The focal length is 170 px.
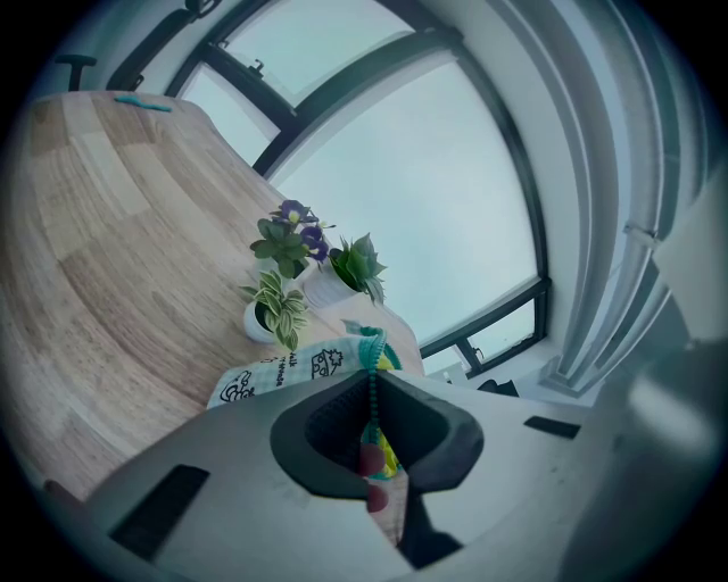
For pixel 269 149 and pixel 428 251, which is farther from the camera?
pixel 428 251

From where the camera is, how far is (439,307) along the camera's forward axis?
1.212 meters

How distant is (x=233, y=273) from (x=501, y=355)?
7.579ft

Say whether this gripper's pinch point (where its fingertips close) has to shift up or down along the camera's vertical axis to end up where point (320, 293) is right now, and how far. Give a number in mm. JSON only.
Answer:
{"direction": "up", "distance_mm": 43}

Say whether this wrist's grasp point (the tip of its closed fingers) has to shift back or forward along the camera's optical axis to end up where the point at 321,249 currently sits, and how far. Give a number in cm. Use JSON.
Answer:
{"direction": "forward", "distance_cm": 12.1}

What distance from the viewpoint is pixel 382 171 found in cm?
72.2

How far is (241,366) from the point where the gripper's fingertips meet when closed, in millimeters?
177

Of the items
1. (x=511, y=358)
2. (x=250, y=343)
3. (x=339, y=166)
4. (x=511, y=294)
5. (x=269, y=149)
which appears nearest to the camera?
(x=250, y=343)

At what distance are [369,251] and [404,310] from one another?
0.949 m

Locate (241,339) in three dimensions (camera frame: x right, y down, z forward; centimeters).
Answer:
(-16.3, 6.6, 18.9)

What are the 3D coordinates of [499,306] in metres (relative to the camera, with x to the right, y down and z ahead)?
(1.041, 0.140, 1.151)

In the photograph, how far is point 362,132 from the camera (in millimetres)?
618

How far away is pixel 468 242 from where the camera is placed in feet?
3.026

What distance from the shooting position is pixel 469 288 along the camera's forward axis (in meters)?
1.112

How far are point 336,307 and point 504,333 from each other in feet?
5.677

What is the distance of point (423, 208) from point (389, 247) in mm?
278

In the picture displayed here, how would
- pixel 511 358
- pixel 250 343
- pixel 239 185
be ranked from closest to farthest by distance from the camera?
pixel 250 343 → pixel 239 185 → pixel 511 358

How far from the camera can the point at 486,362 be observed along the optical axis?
5.379 ft

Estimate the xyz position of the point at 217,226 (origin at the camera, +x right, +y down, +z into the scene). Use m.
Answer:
(-0.258, -0.107, 0.231)

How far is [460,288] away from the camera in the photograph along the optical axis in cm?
111.2

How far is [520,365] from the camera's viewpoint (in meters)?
1.411

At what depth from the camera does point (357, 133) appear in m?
0.621

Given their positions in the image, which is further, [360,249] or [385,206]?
[385,206]

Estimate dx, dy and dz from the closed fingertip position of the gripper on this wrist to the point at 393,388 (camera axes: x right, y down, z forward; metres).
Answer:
(0.006, 0.001, -0.025)

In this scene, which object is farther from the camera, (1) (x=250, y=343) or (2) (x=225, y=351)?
(1) (x=250, y=343)

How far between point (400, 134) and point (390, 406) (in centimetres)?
95.1

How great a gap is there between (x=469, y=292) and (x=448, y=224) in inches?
21.67
